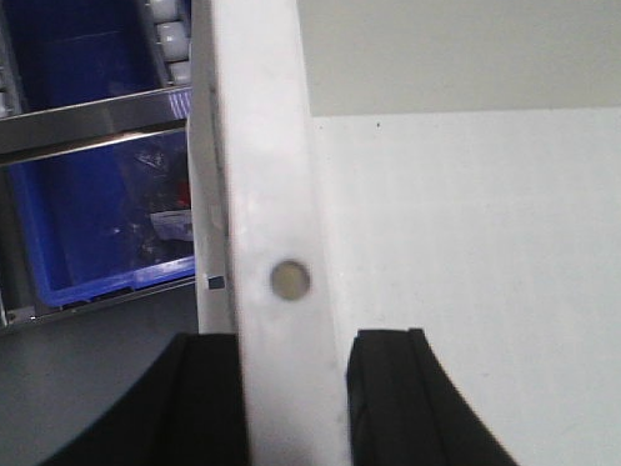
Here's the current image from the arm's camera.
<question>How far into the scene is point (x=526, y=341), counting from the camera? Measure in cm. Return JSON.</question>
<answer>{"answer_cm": 32.5}</answer>
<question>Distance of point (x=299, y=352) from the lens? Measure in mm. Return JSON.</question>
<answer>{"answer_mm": 86}</answer>
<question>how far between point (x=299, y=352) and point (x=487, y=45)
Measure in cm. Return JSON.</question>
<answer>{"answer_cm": 24.8}</answer>
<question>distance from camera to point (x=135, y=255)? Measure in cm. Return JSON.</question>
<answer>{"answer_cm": 99.5}</answer>
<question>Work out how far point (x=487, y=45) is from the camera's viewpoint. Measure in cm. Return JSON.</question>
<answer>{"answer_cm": 29.3}</answer>
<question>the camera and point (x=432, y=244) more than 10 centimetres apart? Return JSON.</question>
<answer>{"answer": true}</answer>
